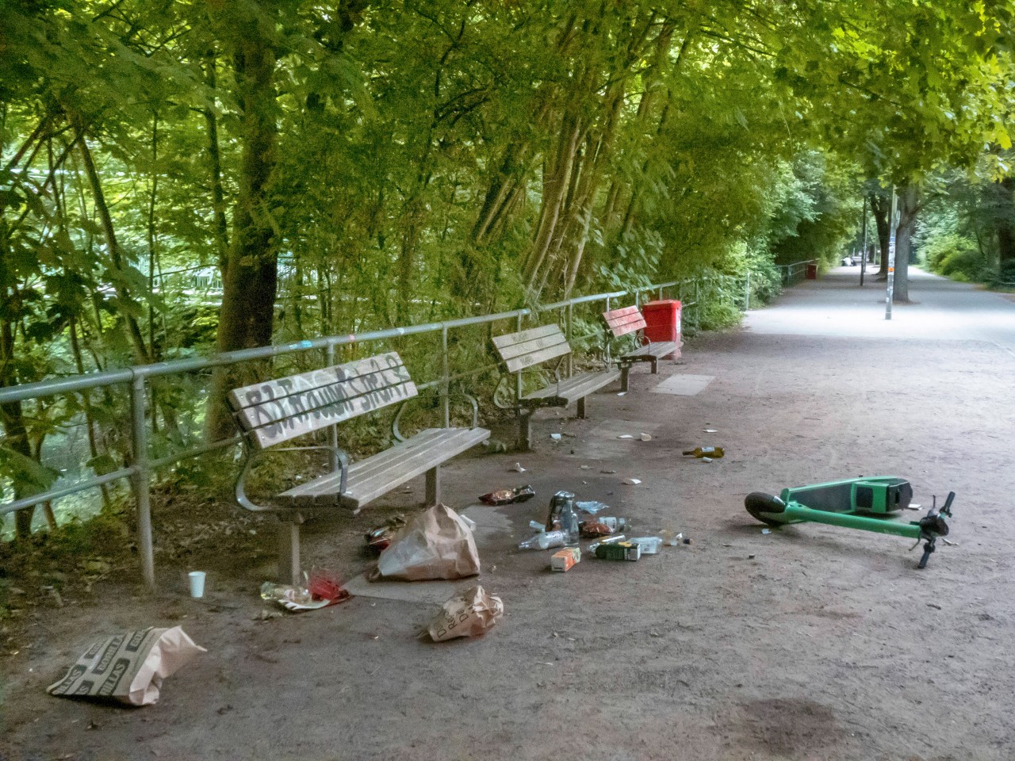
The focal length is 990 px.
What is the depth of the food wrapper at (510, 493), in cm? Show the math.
Edges: (481, 501), (534, 490)
Actual size ~ 37.3 cm
Apparent size = sqrt((534 - 481)**2 + (501 - 490)**2) = 54 px
Depth = focal length * actual size / apparent size = 990 * 37.3 / 54 = 683.8 cm
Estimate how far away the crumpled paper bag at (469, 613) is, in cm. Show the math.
Edges: (429, 636), (499, 597)
Actual size ~ 35.4 cm
Apparent size = sqrt((499 - 429)**2 + (636 - 597)**2) = 80 px
Depth = focal length * actual size / apparent size = 990 * 35.4 / 80 = 438.1 cm
